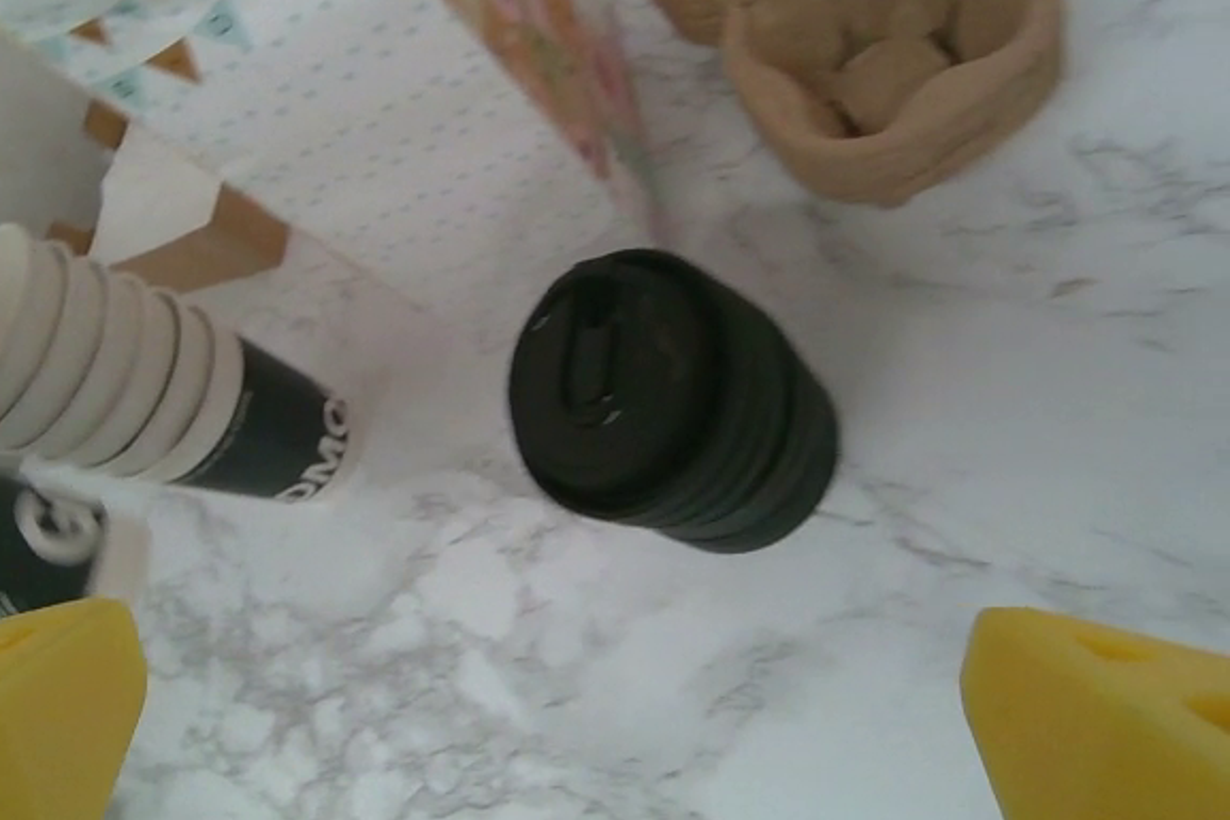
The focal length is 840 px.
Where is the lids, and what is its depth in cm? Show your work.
Pixel: (672, 395)
Opposite edges: (641, 528), (712, 278)
Span in the image = sqrt((712 - 641)**2 + (528 - 278)**2) = 260 px
Actual span ~ 7.9 cm
Distance = focal length * actual span / span in the image = 840 * 7.9 / 260 = 25.5 cm
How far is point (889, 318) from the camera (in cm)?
33.3
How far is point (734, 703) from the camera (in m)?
0.31
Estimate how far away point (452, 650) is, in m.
0.38
